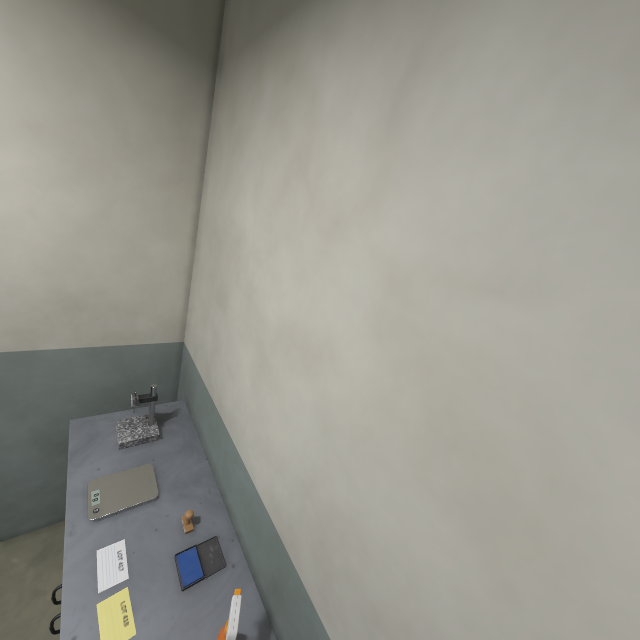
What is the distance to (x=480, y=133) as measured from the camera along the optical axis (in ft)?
1.340

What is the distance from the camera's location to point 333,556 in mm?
666

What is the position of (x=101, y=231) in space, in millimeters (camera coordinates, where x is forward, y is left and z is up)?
(1219, 928, 376)

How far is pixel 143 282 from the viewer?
1.398 m

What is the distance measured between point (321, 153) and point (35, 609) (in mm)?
2363

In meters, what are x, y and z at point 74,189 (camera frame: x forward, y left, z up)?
(1.114, 0.953, 0.507)

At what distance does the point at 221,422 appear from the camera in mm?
1211

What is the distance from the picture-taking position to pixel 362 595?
1.956 ft

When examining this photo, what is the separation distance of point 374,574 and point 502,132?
2.601ft

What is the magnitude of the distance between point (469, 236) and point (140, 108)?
1.351 m

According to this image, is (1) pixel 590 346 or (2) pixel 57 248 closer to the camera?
(1) pixel 590 346

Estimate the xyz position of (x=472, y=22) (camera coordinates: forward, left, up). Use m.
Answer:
(0.415, -0.221, 0.430)

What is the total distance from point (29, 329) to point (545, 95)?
1780mm

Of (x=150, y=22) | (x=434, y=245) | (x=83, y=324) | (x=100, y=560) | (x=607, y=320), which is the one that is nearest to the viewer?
(x=607, y=320)

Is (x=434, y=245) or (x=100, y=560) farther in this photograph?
(x=100, y=560)

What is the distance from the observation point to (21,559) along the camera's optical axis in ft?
5.004

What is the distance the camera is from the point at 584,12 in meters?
0.323

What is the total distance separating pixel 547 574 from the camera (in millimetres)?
355

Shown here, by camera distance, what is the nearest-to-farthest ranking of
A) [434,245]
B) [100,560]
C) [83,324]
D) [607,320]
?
1. [607,320]
2. [434,245]
3. [100,560]
4. [83,324]

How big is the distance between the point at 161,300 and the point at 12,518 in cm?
143.7

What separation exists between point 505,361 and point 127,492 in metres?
1.373

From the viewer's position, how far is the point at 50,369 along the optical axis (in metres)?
1.336

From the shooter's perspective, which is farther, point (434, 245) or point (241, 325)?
point (241, 325)
